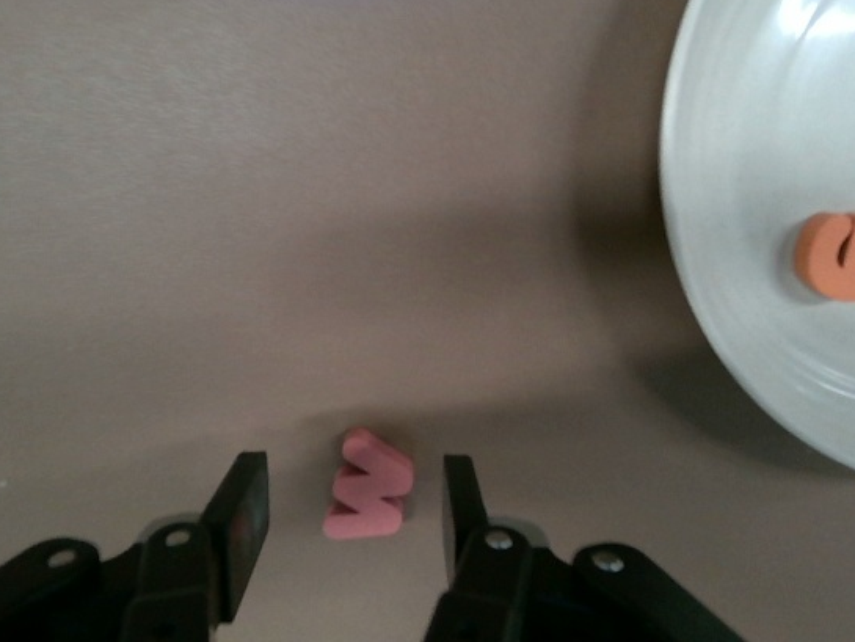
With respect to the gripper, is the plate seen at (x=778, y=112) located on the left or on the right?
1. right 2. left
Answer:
1. right
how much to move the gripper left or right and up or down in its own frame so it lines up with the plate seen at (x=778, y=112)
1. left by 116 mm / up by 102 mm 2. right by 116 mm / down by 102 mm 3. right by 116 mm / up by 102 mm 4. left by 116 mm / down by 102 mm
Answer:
3. right by 116 mm / up by 102 mm
